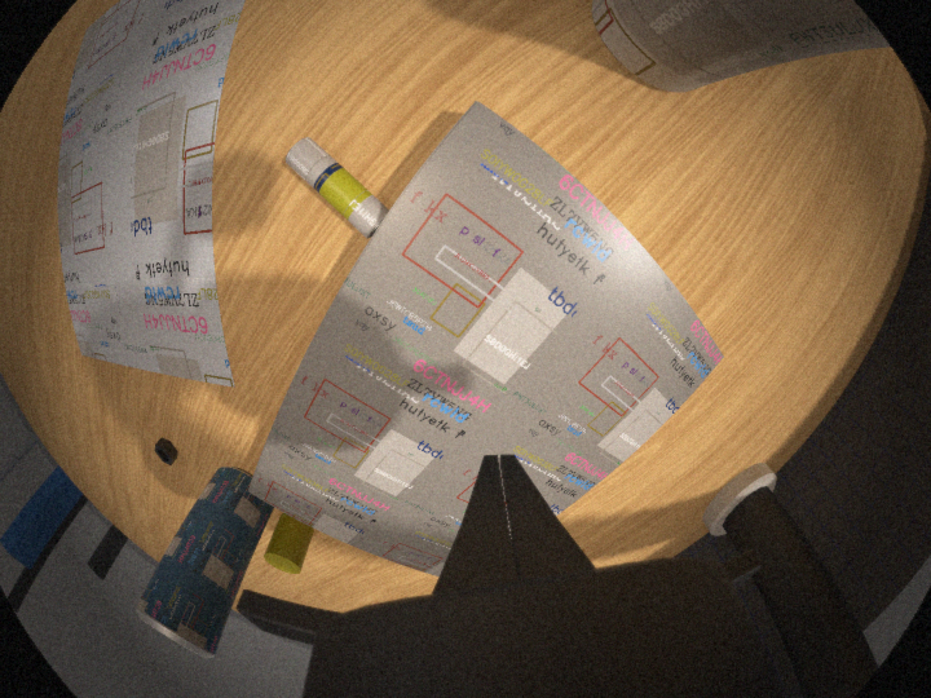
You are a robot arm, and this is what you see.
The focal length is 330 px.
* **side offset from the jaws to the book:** 4 millimeters left
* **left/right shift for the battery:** 57 millimeters left
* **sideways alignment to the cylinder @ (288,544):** 135 millimeters left
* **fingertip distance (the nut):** 259 millimeters
